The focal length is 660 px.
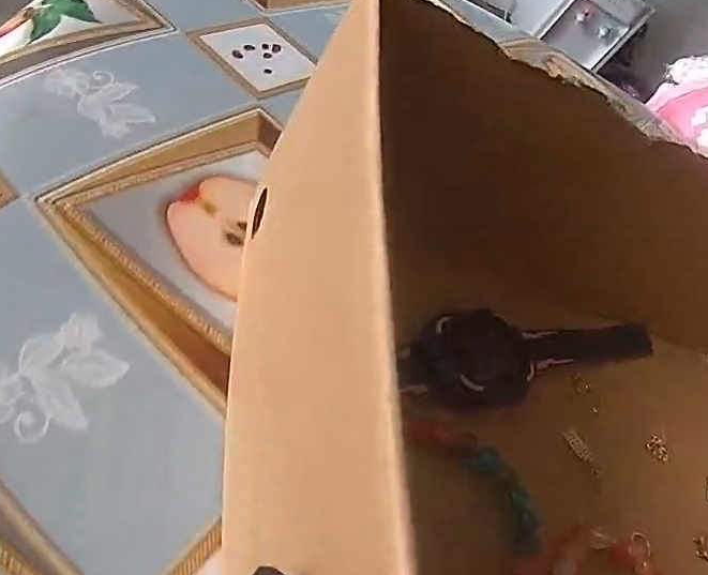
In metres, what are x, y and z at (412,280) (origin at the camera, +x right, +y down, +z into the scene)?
(0.025, -0.003, 0.285)

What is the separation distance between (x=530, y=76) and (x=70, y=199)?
18.1 cm

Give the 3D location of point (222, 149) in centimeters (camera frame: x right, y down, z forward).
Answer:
(-6.2, -6.3, 29.4)

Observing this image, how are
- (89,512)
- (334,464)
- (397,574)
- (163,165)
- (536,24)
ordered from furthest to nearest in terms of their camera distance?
(536,24)
(163,165)
(89,512)
(334,464)
(397,574)

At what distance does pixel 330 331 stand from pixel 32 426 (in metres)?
0.113

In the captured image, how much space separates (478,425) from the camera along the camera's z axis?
0.250 metres

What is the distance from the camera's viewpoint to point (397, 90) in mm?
241

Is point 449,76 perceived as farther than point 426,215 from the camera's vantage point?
No

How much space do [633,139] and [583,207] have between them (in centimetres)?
4.1

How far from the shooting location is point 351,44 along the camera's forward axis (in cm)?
18.9

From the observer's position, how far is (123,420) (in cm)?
19.8

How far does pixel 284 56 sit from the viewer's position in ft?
1.203

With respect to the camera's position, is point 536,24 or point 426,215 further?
point 536,24

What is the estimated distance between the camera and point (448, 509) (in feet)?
0.724

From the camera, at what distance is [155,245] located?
0.245 m

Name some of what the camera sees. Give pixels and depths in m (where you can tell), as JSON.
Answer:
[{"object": "open cardboard box", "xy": [339, 350], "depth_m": 0.124}, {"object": "black watch", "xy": [488, 356], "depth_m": 0.263}, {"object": "multicoloured bead necklace", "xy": [499, 500]}]

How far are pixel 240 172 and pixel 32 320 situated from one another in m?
0.119

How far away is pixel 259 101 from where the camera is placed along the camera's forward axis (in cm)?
33.0
